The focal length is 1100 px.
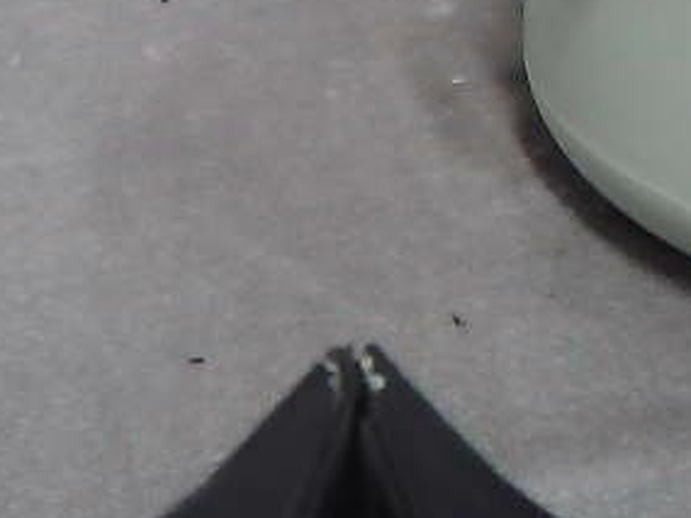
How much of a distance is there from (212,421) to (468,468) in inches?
7.92

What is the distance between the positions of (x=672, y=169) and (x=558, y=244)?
56mm

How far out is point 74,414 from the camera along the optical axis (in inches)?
11.83

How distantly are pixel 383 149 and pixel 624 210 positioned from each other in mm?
99

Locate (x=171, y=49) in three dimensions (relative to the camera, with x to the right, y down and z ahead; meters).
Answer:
(-0.074, -0.089, 0.464)

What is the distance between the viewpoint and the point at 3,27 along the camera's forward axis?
0.497 metres

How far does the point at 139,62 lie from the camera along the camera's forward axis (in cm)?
45.8

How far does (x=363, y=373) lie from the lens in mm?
122

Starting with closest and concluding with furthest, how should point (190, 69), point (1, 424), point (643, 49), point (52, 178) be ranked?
point (643, 49) → point (1, 424) → point (52, 178) → point (190, 69)

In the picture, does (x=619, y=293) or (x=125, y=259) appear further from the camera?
(x=125, y=259)

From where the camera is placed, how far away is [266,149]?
396mm

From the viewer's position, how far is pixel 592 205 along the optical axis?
1.149 feet

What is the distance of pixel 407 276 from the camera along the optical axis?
13.08 inches

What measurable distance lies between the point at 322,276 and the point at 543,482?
10.0 cm

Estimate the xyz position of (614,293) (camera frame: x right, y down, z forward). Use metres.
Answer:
(0.077, 0.010, 0.316)

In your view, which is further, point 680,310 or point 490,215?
point 490,215

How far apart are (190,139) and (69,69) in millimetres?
87

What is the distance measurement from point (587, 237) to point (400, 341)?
7.1 cm

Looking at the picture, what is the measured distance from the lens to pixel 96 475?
0.284m

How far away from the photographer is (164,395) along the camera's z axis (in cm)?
30.3

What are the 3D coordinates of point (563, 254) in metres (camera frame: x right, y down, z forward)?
(0.065, -0.002, 0.332)

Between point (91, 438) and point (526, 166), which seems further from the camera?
point (526, 166)

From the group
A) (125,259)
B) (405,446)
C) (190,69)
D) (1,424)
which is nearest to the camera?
(405,446)
